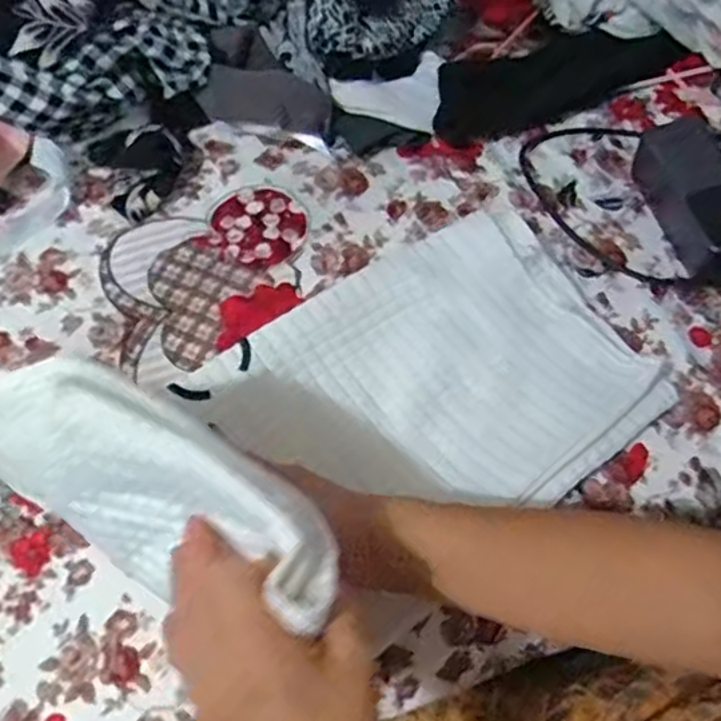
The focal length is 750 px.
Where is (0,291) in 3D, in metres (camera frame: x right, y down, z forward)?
(-0.265, -0.050, 0.589)

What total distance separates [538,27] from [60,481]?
1.809 ft

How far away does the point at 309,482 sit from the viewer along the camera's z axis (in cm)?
42.3

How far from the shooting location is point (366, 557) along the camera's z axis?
413 millimetres

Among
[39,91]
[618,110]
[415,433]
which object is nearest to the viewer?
[415,433]

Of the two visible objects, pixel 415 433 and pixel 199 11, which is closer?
pixel 415 433

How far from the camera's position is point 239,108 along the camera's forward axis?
0.628 meters

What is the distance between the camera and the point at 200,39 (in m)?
0.600

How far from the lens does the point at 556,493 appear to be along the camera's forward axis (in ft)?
1.564

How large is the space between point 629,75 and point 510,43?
11.1 centimetres

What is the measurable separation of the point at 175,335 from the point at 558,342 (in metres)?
0.278

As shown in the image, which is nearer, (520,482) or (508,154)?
(520,482)

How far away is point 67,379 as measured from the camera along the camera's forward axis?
1.228 ft

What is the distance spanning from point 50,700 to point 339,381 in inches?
10.33

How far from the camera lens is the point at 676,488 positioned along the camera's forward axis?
481 mm

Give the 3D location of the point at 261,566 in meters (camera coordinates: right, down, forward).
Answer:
(-0.044, 0.093, 0.338)

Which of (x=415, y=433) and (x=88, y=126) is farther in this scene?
(x=88, y=126)

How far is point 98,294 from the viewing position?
58.4 cm

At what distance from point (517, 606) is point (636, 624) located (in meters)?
0.063

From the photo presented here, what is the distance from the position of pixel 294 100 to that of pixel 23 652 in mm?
445

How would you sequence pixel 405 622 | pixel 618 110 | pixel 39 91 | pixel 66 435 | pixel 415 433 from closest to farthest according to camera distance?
1. pixel 66 435
2. pixel 405 622
3. pixel 415 433
4. pixel 39 91
5. pixel 618 110

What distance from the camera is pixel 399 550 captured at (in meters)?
0.410

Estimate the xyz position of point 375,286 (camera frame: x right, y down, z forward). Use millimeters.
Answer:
(12, -54, 553)
